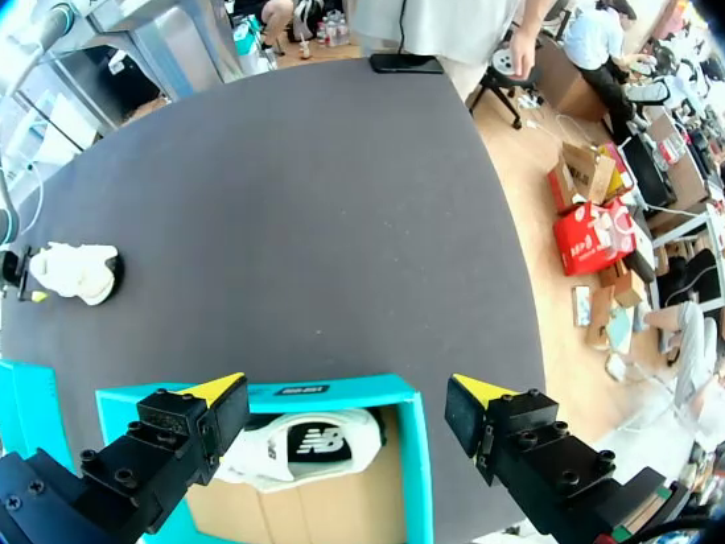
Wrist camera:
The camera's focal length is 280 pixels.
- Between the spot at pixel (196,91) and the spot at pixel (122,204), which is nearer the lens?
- the spot at pixel (122,204)
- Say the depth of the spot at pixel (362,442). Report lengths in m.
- around 0.224 meters
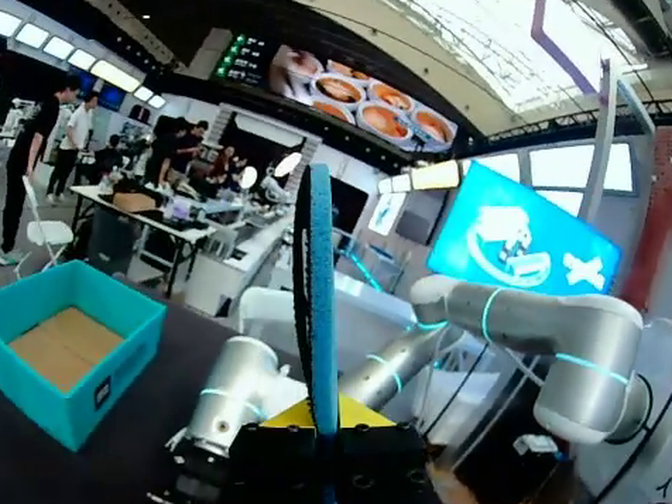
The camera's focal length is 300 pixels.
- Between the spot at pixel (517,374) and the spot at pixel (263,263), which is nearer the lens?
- the spot at pixel (517,374)
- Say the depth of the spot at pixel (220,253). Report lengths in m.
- around 2.425 meters
